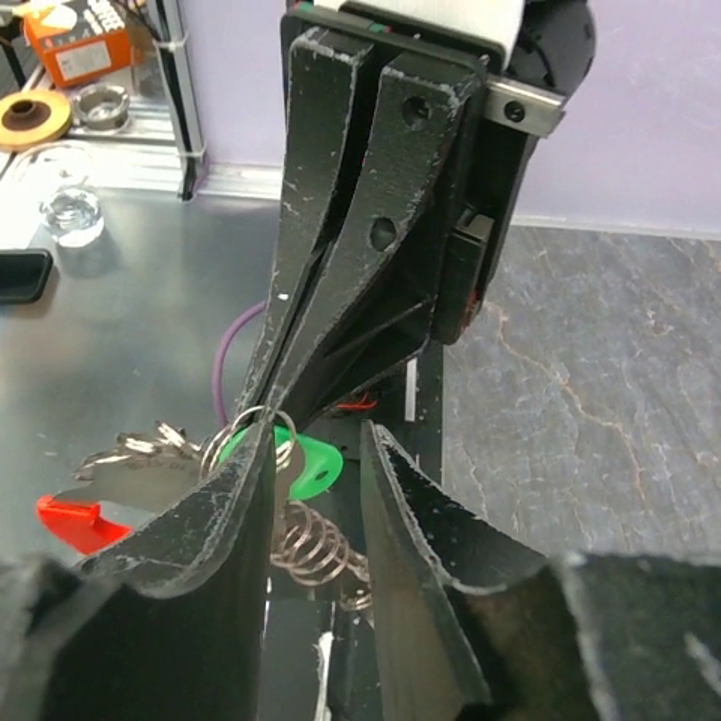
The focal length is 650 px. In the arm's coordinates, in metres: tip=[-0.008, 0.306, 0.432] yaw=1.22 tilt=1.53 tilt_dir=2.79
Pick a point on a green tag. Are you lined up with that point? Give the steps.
Green tag: at (322, 472)
Spot straight below the gripper: (321, 718)
Error right in the image ≈ 0.001 m
Error up in the image ≈ 0.022 m
Image right, in the arm's axes = (cos(yaw), sin(yaw)) = (cos(1.22), sin(1.22)) = (0.344, 0.939)
Image up, in the arm's axes = (-sin(yaw), cos(yaw)) = (-0.939, 0.344)
Move = error right × image right + error up × image up = 0.001 × (0.344, 0.939) + 0.022 × (-0.939, 0.344) = (-0.020, 0.009) m
Target = tip + move = (-0.008, 0.306) + (-0.020, 0.009) = (-0.028, 0.315) m
Distance to move = √((-0.020)² + 0.009²) = 0.022 m
Lined up (within 0.02 m)? 0.022 ≥ 0.02, so no
